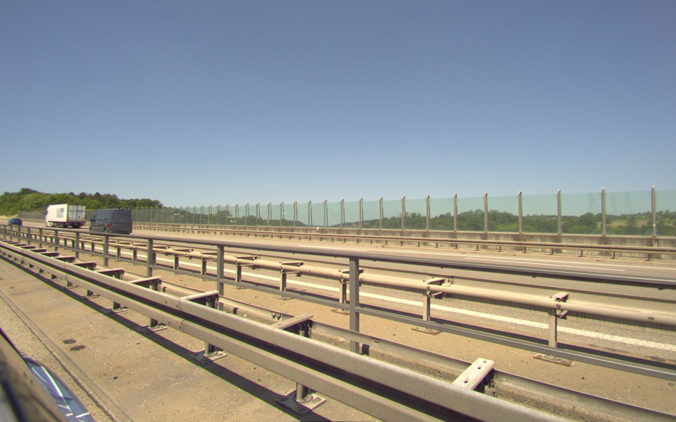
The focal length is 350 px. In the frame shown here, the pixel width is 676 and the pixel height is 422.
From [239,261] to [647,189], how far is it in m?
20.5

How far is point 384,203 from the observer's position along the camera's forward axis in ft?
90.6

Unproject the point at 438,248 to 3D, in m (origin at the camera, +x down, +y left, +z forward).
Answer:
(2.46, -6.93, 22.92)

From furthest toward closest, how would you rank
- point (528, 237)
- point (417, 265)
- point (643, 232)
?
point (528, 237)
point (643, 232)
point (417, 265)

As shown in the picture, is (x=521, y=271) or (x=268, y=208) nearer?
(x=521, y=271)

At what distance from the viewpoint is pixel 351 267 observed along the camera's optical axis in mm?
11873

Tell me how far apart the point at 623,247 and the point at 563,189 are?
4.07 m

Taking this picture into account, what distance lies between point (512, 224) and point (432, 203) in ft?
17.9

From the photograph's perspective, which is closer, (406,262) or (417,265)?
(417,265)

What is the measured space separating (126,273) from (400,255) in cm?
1234

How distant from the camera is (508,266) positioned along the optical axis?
13237 millimetres

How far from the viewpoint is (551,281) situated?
30.7 ft

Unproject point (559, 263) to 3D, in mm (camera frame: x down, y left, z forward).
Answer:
(2287, -9990, 15487)

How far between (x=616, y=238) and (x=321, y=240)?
20708 mm

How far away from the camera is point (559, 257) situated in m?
18.1

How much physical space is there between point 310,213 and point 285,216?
3.84 m

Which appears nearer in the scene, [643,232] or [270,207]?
[643,232]

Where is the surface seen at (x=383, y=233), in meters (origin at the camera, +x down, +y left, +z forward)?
(1.78, -3.96, 27.15)

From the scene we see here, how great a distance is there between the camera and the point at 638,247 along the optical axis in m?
16.6

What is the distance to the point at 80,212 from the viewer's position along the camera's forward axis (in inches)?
2226

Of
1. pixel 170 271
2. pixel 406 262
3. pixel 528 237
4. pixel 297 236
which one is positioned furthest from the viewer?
pixel 297 236

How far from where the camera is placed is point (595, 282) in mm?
9437

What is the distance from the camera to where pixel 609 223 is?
18.2 m
